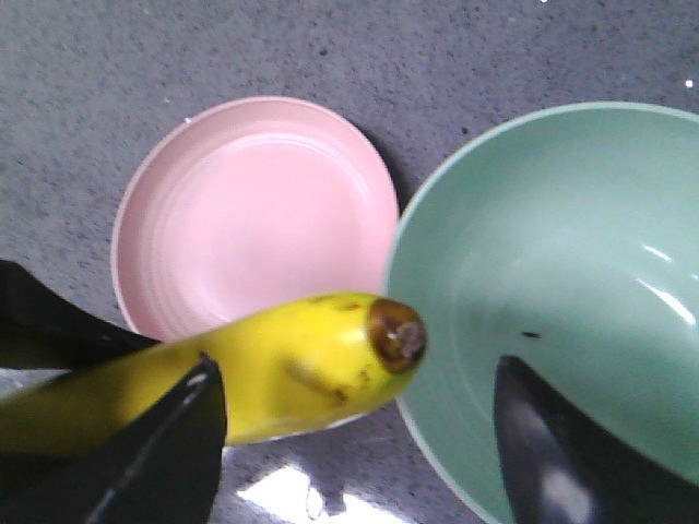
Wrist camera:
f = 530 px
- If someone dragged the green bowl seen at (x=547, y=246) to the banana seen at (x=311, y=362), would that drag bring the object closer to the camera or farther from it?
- Closer.
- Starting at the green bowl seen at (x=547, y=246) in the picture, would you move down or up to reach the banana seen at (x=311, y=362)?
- Down.
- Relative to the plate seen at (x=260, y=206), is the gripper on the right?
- Yes.
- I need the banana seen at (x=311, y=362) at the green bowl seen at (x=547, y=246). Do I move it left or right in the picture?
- Right.
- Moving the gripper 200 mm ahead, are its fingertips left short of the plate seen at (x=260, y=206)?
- Yes.
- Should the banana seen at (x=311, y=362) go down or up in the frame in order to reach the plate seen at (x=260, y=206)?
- Up.
